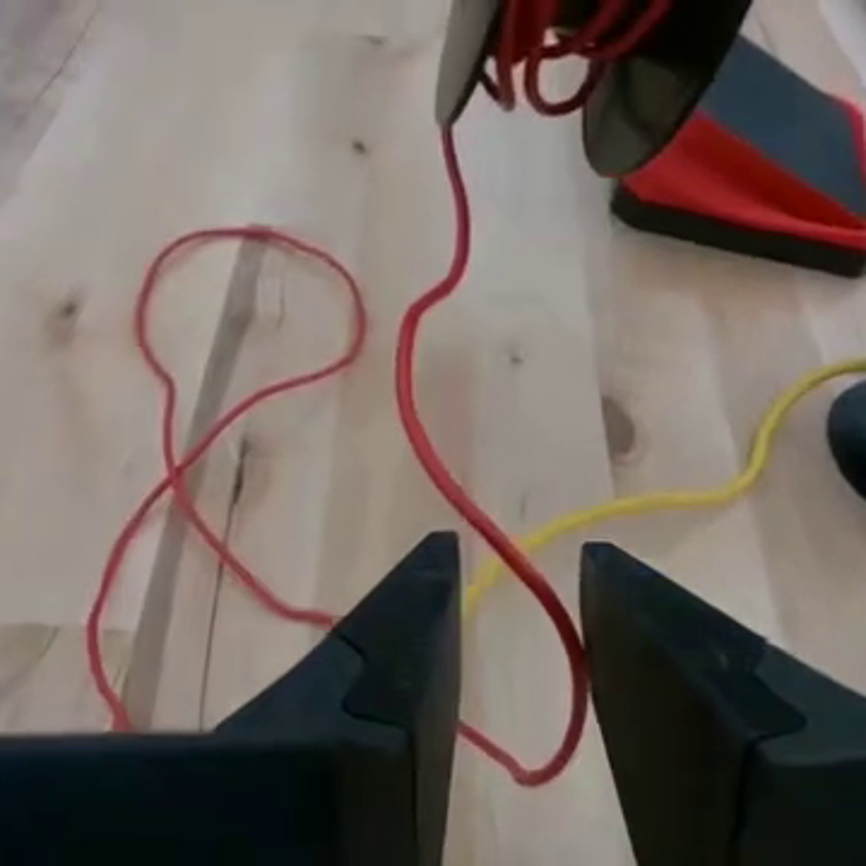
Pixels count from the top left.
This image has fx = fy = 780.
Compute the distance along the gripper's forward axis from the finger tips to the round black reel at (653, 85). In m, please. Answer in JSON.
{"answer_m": 0.048}

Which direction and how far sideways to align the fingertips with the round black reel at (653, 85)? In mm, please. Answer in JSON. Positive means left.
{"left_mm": -24}

